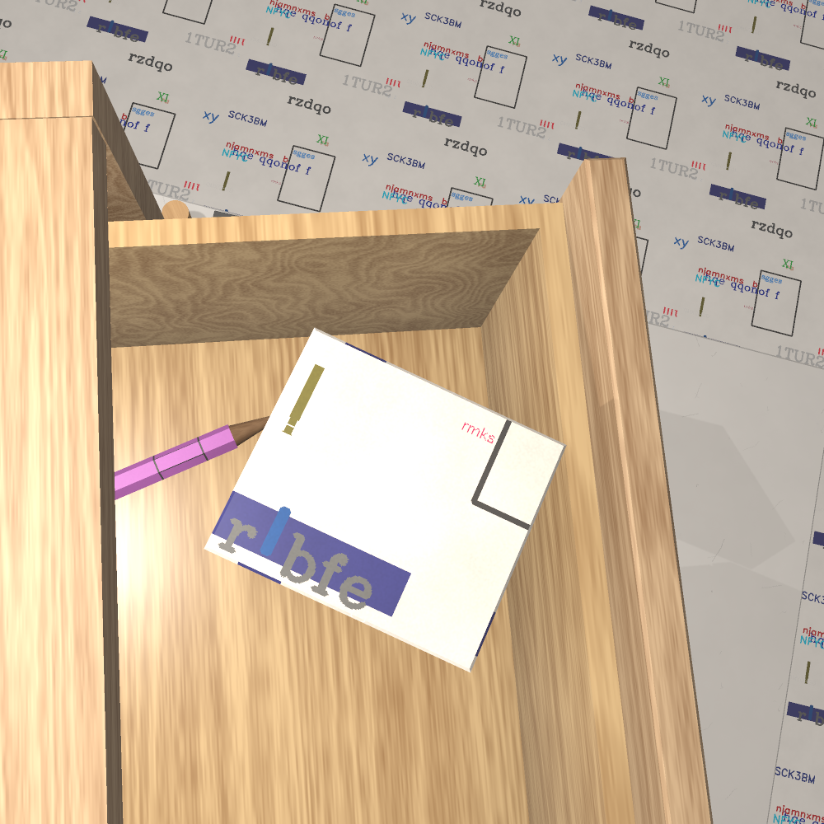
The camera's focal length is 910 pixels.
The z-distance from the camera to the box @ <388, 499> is 9.6 in.
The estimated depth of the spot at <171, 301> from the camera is 12.5 in.
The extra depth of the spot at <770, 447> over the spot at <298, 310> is 22.2 in.
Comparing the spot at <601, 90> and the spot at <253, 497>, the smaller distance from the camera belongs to the spot at <253, 497>.
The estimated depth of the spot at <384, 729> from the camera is 13.9 in.
